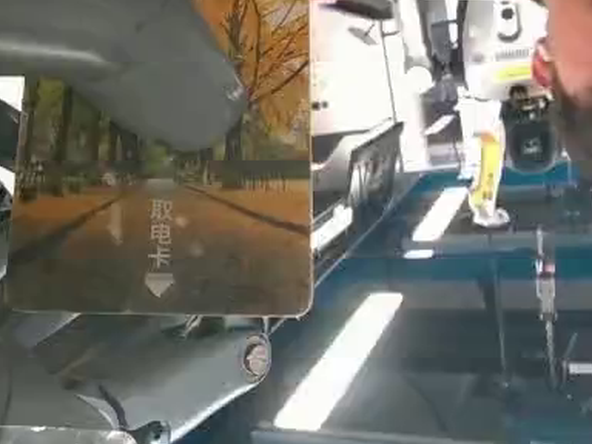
Which is closer: the card seen at (219, 244), point (575, 423)?
the card seen at (219, 244)
How far into the scene is point (216, 293), counting from the camera, in cm?
about 11.6 centimetres
Do you think point (565, 380) or point (50, 255) is closer to the camera?
point (50, 255)
Point (127, 227) — depth, in cm?
about 11.4 centimetres
Checking: how far is point (159, 219) from my camera right now, in cm?
about 11.5 centimetres
Estimate the distance from the camera to point (85, 116). I need it in cm.
about 11.6 centimetres
Any idea how far the card seen at (219, 244) is from point (50, 255), in cm?
about 3.0 centimetres
